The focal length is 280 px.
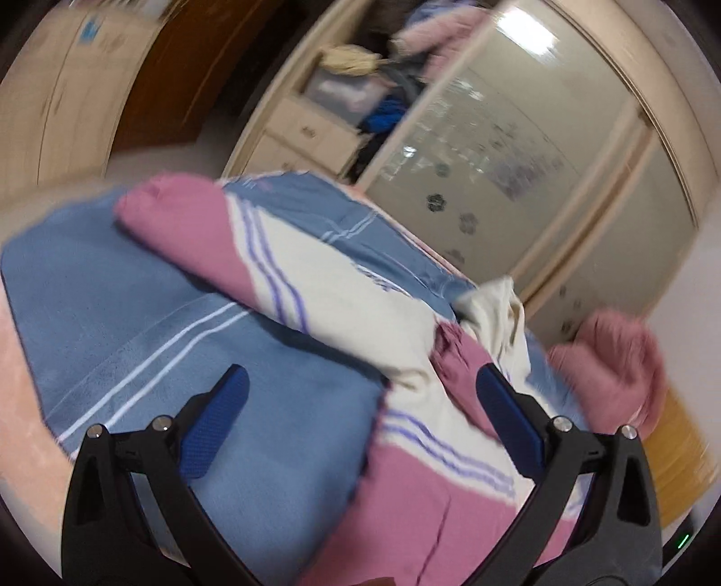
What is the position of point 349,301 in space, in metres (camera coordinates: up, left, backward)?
(-0.015, 0.014, -0.303)

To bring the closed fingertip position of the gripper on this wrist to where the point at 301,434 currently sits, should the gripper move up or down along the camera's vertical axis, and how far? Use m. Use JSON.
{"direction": "down", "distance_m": 0.078}

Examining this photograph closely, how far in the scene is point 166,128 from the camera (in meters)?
1.306

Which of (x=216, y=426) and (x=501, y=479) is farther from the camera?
(x=501, y=479)

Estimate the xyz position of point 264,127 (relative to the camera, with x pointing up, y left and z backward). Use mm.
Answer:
(756, 458, -1089)

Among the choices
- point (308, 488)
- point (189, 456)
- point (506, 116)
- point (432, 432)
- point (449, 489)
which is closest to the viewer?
point (189, 456)

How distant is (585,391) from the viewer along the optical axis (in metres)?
0.774

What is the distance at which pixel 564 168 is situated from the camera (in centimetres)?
90.2

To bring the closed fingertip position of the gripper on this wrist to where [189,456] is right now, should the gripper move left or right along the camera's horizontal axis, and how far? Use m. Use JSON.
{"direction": "left", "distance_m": 0.051}

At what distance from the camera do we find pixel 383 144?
1.003m

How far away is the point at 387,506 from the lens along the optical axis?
15.3 centimetres

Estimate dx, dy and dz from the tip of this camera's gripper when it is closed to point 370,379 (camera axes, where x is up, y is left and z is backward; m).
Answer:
(-0.062, -0.009, -0.152)

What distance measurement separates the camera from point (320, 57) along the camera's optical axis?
3.050 feet

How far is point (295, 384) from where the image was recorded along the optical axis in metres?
0.224

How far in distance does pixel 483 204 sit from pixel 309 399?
1.096 metres

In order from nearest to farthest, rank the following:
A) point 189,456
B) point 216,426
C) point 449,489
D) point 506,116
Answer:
point 189,456
point 216,426
point 449,489
point 506,116

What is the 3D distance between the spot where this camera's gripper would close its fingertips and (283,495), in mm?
116

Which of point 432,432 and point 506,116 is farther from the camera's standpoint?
point 506,116

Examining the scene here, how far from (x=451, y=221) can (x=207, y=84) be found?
188.9cm

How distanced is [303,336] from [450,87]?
1126 mm

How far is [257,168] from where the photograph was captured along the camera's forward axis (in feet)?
3.853

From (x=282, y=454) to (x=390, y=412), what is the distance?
106 mm

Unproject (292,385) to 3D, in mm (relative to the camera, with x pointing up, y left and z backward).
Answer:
(-83, 60, -223)

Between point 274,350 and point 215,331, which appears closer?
point 215,331

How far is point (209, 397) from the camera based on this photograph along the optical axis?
0.083 m

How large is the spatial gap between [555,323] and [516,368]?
965mm

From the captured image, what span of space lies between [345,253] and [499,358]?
0.368 meters
